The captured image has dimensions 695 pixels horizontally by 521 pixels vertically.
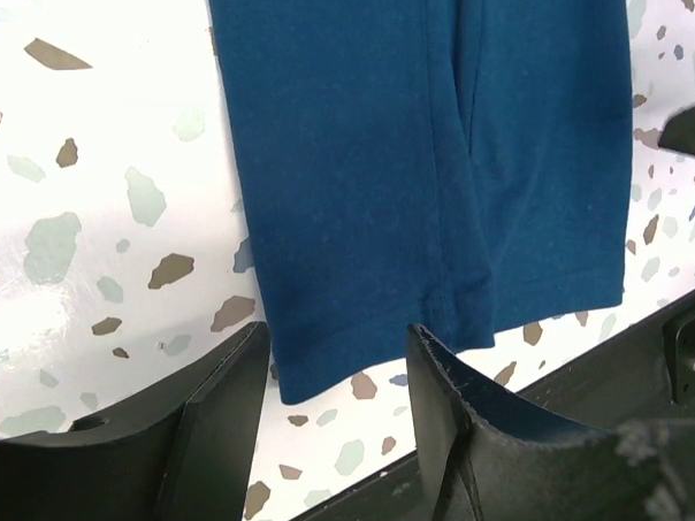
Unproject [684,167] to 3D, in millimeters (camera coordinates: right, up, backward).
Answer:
(222, 61, -285)

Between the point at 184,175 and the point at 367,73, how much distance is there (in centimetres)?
8.5

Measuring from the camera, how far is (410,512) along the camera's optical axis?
25.2 centimetres

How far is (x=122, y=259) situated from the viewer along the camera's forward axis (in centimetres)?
17.0

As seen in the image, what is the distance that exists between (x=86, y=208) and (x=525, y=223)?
203 millimetres

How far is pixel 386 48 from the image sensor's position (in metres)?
0.186

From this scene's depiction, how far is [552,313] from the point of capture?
0.843 feet

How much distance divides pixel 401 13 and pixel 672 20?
7.24 inches

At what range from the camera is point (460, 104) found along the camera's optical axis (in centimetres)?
20.6

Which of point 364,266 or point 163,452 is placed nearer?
point 163,452

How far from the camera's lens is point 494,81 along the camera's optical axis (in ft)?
0.692

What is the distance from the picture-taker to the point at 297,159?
182 mm

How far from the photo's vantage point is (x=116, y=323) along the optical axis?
0.174 m

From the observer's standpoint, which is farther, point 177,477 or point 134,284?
point 134,284

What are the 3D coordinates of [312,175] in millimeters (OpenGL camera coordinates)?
(-14, 35, -186)

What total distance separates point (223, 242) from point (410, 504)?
18.1 cm

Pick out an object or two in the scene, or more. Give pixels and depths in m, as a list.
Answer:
- desk (100,151): 0.159 m
- navy t-shirt (422,151): 0.202 m

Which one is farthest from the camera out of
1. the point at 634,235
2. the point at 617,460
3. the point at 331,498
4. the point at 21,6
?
the point at 634,235
